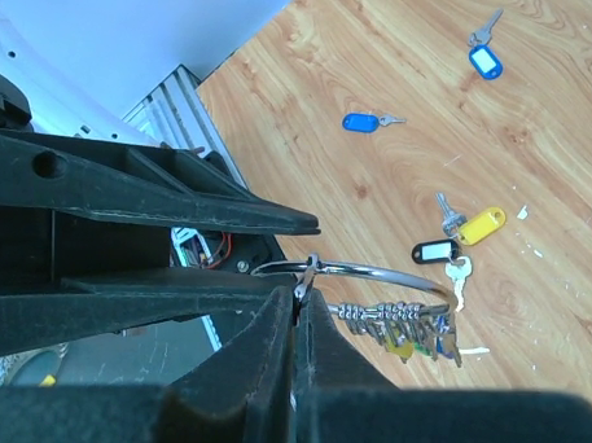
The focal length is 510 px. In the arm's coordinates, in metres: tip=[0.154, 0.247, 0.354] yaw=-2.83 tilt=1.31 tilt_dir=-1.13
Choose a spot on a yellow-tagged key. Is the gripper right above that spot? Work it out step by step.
Yellow-tagged key: at (489, 219)
Where the gripper would land: (494, 402)
Gap right in the image ≈ 0.019 m
Gap up in the image ≈ 0.166 m
Image right, in the arm's axes = (cos(yaw), sin(yaw)) = (cos(-2.83), sin(-2.83)) = (-0.952, -0.307)
Image up, in the arm's axes = (-sin(yaw), cos(yaw)) = (0.307, -0.952)
Move = gap right × image right + gap up × image up = 0.019 × (-0.952, -0.307) + 0.166 × (0.307, -0.952) = (0.033, -0.164) m
Target = tip + move = (0.154, 0.247) + (0.033, -0.164) = (0.187, 0.083) m
Distance to move = √(0.033² + (-0.164)²) = 0.167 m
Lined up (within 0.02 m)? 0.167 ≥ 0.02, so no
